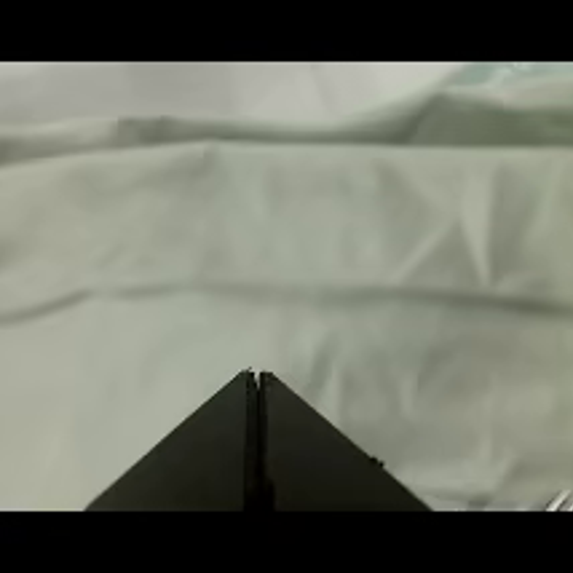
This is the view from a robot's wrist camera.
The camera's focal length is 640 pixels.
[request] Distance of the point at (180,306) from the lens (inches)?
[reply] Its depth is about 10.3 inches.
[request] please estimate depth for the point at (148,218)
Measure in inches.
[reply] About 9.8 inches.
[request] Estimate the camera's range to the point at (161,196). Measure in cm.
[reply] About 25.2 centimeters.
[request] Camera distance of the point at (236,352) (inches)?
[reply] Around 11.1 inches.
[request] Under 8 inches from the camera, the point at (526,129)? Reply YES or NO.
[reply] NO
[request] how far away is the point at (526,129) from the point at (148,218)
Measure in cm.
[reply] Somewhere around 19.1 centimeters.
